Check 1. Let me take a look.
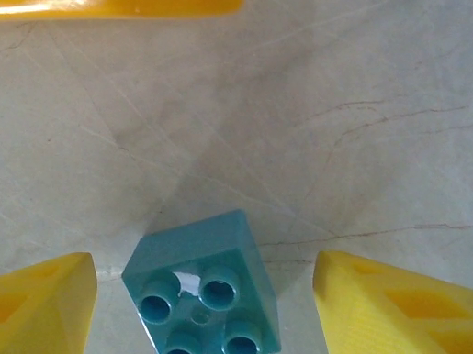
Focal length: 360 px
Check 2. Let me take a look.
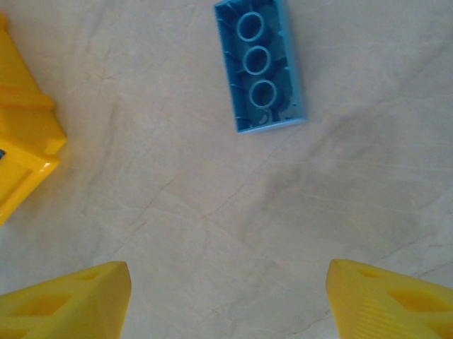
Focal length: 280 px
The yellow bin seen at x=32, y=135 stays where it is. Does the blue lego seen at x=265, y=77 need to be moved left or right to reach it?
left
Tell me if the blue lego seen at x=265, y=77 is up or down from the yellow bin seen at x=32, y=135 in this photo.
up
